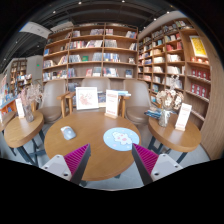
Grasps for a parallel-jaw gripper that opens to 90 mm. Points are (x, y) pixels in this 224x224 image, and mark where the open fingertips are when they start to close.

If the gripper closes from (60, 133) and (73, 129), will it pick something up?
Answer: Yes

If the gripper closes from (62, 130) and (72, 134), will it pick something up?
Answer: No

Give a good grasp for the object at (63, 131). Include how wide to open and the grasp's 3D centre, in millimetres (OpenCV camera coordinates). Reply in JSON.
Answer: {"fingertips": [[62, 135], [75, 131]], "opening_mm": 85, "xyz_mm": [-252, 126, 453]}

